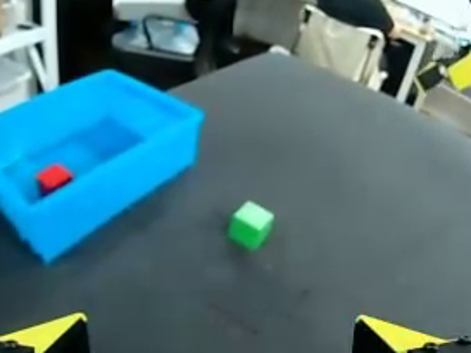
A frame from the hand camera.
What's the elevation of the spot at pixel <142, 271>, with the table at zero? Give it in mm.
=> Relative to the table, the height of the spot at pixel <142, 271> is 0 millimetres.
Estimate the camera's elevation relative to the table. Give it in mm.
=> The lens's height over the table is 267 millimetres.
